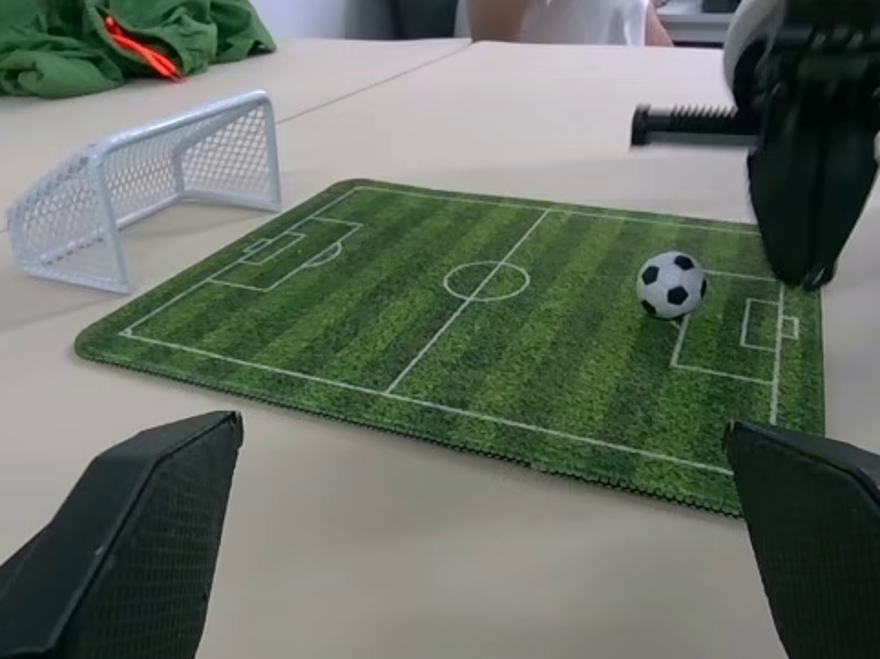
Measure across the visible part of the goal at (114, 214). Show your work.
Actual size ≈ 13.2 cm
Endpoints: (19, 266), (277, 127)
Size in pixels = sqrt((277 - 19)^2 + (266 - 127)^2) = 293 px
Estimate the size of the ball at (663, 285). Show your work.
Actual size ≈ 2.4 cm
Endpoints: (636, 285), (707, 285)
Size in pixels = 707 - 636 = 71 px
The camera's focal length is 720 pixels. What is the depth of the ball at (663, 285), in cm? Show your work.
Depth = focal length * actual size / size in pixels = 720 * 2.4 / 71 = 24.3 cm
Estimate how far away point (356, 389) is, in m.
0.219
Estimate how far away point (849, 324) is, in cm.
24.3
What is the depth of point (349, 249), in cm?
31.4
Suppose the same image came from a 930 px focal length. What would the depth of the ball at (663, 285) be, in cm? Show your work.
Depth = focal length * actual size / size in pixels = 930 * 2.4 / 71 = 31.4 cm
